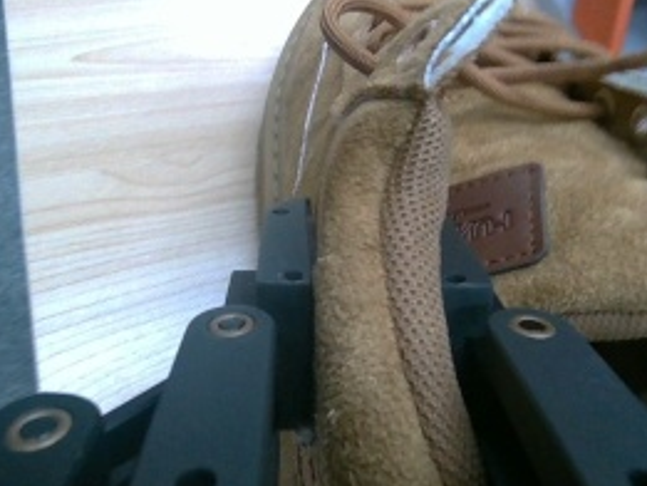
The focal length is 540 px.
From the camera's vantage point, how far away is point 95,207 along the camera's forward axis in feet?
0.696

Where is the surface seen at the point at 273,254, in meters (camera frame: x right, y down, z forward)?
(-0.008, 0.002, 0.092)

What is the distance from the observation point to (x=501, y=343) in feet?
0.234

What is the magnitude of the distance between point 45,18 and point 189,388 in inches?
9.75

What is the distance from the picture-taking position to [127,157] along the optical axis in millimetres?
223

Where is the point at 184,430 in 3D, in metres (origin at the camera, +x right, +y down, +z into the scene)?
(-0.015, 0.020, 0.057)

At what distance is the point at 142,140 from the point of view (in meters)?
0.228

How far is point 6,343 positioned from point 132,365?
0.703 m

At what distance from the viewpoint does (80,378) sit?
18.5cm

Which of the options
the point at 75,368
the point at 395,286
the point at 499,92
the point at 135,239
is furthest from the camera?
the point at 135,239

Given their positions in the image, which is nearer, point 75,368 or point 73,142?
point 75,368

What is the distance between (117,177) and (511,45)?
15.5 centimetres

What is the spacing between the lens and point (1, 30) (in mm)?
984

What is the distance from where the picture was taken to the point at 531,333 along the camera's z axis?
74 mm

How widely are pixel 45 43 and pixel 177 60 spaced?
0.059 m

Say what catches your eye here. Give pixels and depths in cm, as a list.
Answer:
- outer collar (387,328): 7.6 cm

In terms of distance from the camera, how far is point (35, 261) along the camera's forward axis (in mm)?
199

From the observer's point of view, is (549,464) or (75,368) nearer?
(549,464)
